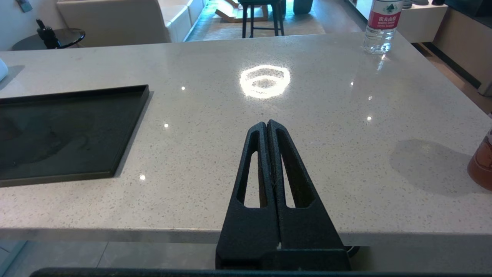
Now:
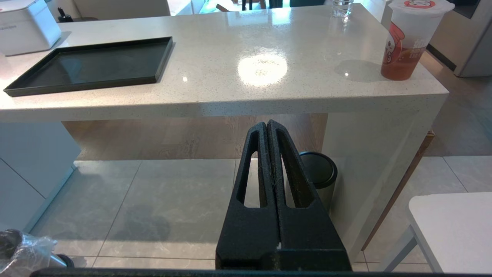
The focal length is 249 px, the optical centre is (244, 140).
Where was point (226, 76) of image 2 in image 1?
[222, 169]
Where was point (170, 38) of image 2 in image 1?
[145, 87]
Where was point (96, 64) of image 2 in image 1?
[37, 131]
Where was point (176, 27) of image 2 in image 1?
[158, 63]
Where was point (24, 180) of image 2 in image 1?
out of view
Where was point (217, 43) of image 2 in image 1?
[211, 96]
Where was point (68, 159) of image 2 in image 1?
hidden
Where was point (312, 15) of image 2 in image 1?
[337, 49]
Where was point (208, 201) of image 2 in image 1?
[203, 255]
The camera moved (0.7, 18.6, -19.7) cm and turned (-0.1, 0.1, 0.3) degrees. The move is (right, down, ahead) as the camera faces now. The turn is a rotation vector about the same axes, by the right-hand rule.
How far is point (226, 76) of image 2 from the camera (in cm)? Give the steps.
In image 1: (222, 169)
Lens distortion: small
Corrected for the turn = (222, 169) rotated by (0.1, -0.1, -0.3) degrees = (222, 169)
Parallax in y = 169 − 76 = 93 px
Pixels from centre = 169 − 140 = 29 px
Depth = (focal length × move down − pixels from centre × move ahead) / parallax = (249 × 18.6 − 29 × (-19.7)) / 93 = (4631.4 − (-571.3)) / 93 = 5202.7 / 93 = 55.9 cm
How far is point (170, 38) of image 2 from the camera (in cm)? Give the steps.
In image 1: (145, 87)
Lens distortion: small
Corrected for the turn = (145, 87) rotated by (0.1, -0.1, -0.3) degrees = (144, 87)
Parallax in y = 87 − 38 = 49 px
Pixels from centre = 87 − 140 = -53 px
Depth = (focal length × move down − pixels from centre × move ahead) / parallax = (249 × 18.6 − (-53) × (-19.7)) / 49 = (4631.4 − 1044.1) / 49 = 3587.3 / 49 = 73.2 cm
